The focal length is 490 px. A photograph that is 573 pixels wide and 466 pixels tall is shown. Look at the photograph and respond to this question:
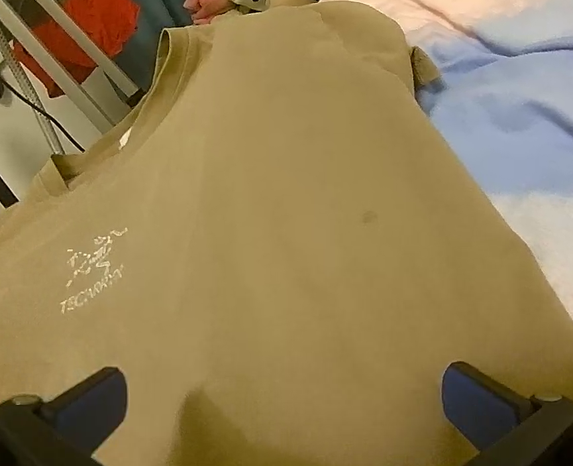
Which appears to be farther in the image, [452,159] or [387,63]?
[387,63]

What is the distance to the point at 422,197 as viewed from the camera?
18.7 cm

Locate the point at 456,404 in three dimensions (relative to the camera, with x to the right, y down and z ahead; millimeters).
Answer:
(44, 43, 116)

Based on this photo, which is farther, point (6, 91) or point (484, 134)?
point (6, 91)

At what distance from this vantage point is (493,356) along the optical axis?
5.42 inches

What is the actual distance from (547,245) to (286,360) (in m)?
0.103

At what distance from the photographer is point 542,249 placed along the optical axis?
0.500ft

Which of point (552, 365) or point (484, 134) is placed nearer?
point (552, 365)

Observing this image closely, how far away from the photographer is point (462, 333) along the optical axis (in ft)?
0.496

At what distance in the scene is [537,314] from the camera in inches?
5.39

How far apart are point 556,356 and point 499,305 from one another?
2.7 cm

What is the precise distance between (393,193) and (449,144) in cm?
4.1

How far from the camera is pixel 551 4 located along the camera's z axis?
0.239 metres

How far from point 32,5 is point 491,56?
1052 mm

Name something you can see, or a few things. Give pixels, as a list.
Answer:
- tan T-shirt (251, 254)

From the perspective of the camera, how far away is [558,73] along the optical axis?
0.202 metres

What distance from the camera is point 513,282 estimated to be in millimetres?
149

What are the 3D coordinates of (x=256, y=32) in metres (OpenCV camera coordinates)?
(-0.020, -0.137, 0.317)
